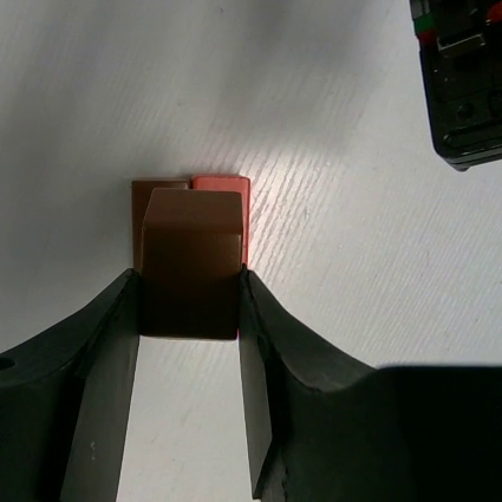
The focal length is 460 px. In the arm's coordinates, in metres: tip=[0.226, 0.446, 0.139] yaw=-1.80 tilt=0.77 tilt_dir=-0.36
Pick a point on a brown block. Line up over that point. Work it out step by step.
Brown block: at (193, 229)
Going straight down, the gripper lands at: (191, 279)
Gap right in the image ~ -0.001 m
Gap up in the image ~ 0.017 m
Image right, in the arm's axes = (cos(yaw), sin(yaw)) = (cos(-1.80), sin(-1.80)) = (-0.227, -0.974)
Image up, in the arm's axes = (-sin(yaw), cos(yaw)) = (0.974, -0.227)
Move = gap right * image right + gap up * image up = -0.001 * (-0.227, -0.974) + 0.017 * (0.974, -0.227) = (0.017, -0.003) m
Target = tip + move = (0.226, 0.446) + (0.017, -0.003) = (0.243, 0.443) m
Length of the move = sqrt(0.017**2 + (-0.003)**2) = 0.017 m
Lined up already (within 0.02 m)? 0.017 < 0.02, so yes
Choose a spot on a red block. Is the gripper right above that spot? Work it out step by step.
Red block: at (201, 180)
Going straight down, the gripper lands at: (191, 279)
Gap right in the image ~ 0.013 m
Gap up in the image ~ 0.030 m
Image right, in the arm's axes = (cos(yaw), sin(yaw)) = (cos(-1.80), sin(-1.80)) = (-0.227, -0.974)
Image up, in the arm's axes = (-sin(yaw), cos(yaw)) = (0.974, -0.227)
Move = gap right * image right + gap up * image up = 0.013 * (-0.227, -0.974) + 0.030 * (0.974, -0.227) = (0.026, -0.019) m
Target = tip + move = (0.226, 0.446) + (0.026, -0.019) = (0.252, 0.427) m
Length of the move = sqrt(0.026**2 + (-0.019)**2) = 0.032 m
Lined up (within 0.02 m)? 0.032 >= 0.02, so no
